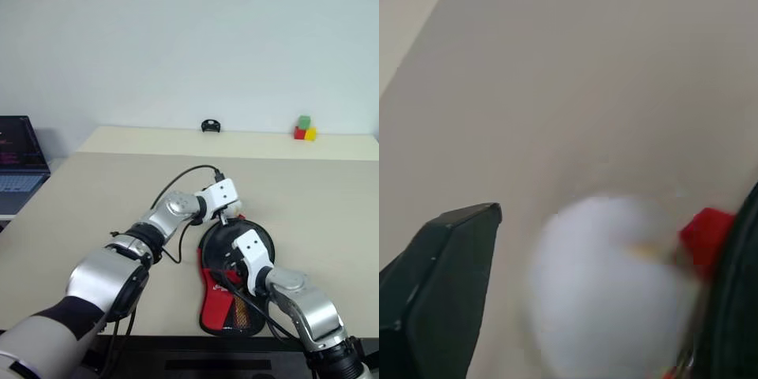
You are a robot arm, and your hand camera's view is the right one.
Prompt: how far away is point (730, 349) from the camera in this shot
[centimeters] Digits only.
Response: 12.3

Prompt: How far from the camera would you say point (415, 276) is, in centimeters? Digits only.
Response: 6.7

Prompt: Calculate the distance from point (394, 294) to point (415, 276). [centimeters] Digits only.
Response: 0.4

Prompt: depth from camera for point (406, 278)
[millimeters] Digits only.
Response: 67

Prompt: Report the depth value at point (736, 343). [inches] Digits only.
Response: 4.8

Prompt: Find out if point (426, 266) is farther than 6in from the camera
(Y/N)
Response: N

